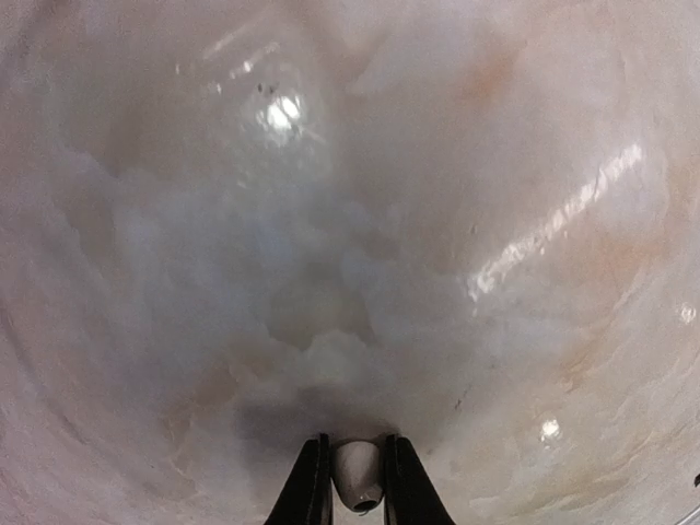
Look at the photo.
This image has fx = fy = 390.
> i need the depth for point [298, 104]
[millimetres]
Roughly 67 millimetres.
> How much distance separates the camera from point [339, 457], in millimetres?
Roughly 93 millimetres.
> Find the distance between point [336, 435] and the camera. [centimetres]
9.4 centimetres, roughly.
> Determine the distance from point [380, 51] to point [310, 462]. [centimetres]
Roughly 8.6 centimetres.
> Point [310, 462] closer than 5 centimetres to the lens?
no
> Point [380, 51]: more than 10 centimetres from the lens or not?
no
